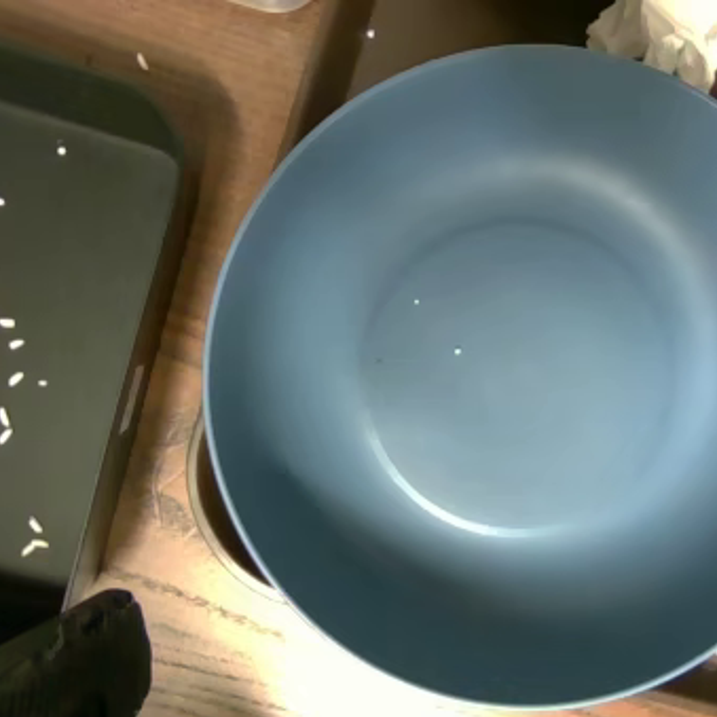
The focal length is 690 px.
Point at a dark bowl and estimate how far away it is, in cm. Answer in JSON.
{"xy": [531, 345], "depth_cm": 25.2}
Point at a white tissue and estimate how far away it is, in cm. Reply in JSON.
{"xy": [692, 39], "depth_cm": 23.4}
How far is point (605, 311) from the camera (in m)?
0.254
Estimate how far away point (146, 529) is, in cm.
24.6
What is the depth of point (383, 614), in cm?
22.3
